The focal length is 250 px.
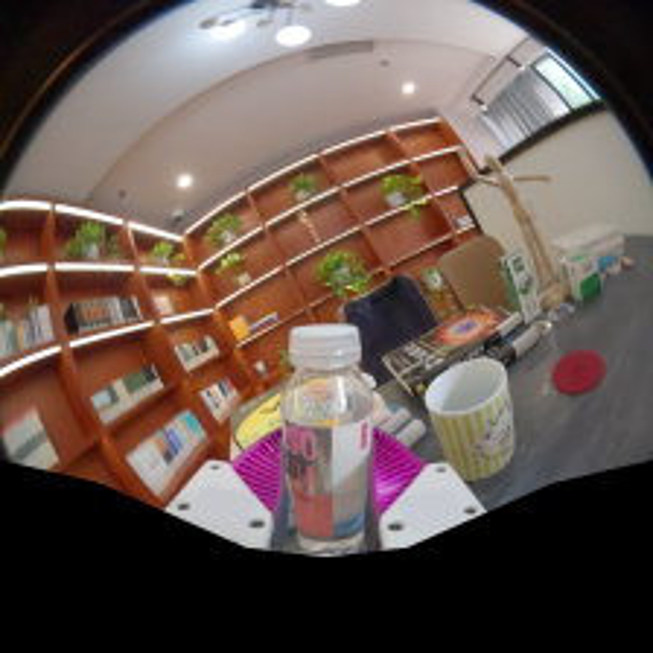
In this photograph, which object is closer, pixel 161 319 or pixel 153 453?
pixel 153 453

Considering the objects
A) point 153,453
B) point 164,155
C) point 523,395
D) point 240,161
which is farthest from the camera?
point 240,161

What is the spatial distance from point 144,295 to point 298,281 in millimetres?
1397

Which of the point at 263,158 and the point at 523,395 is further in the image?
the point at 263,158

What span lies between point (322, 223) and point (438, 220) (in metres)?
1.151

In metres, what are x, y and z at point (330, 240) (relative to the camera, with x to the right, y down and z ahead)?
(0.024, -0.740, 2.148)

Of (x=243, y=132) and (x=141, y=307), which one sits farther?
(x=243, y=132)

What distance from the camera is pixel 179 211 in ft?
6.833

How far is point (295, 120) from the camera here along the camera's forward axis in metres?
1.660

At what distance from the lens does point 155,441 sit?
1107 millimetres

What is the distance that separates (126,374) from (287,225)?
6.221 ft

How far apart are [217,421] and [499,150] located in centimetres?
390.5

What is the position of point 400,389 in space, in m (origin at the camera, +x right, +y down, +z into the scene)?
(0.134, 0.118, 0.446)

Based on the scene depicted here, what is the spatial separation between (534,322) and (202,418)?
1.898 metres

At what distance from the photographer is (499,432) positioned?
0.161m

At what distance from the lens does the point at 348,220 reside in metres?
2.268

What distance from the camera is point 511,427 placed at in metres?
0.168

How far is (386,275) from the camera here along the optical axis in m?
2.185

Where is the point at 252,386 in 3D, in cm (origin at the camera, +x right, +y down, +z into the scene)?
(-77.3, 62.2, 246.5)

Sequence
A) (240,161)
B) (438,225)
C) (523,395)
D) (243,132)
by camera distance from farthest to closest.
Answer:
1. (438,225)
2. (240,161)
3. (243,132)
4. (523,395)

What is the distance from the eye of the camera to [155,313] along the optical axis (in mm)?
1454

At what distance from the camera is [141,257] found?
70.74 inches

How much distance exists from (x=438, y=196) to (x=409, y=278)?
1862 millimetres
